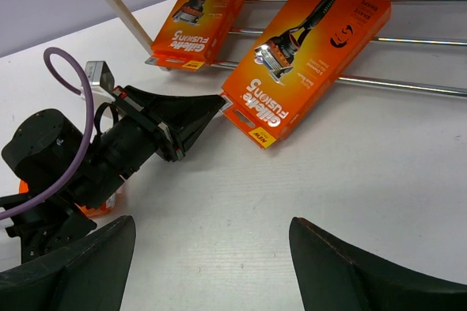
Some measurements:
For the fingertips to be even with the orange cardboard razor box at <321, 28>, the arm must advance 27.6 cm.
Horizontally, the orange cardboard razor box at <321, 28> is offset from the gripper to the right.
